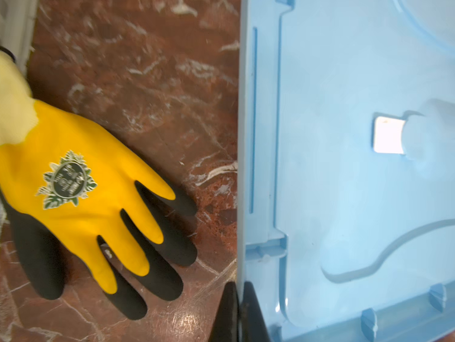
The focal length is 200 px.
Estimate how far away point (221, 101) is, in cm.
19.7
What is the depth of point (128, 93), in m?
0.19
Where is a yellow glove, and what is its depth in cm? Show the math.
Position in the image: (72, 179)
Opposite edges: (17, 249), (109, 133)
Size in pixels = √((109 - 17)² + (249 - 133)²) = 148 px
Physical size ≈ 11.9 cm
Depth = focal length · physical size / size in pixels = 200 · 11.9 / 148 = 16.1 cm
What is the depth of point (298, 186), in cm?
10.6
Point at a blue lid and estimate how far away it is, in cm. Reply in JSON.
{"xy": [386, 108], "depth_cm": 11.7}
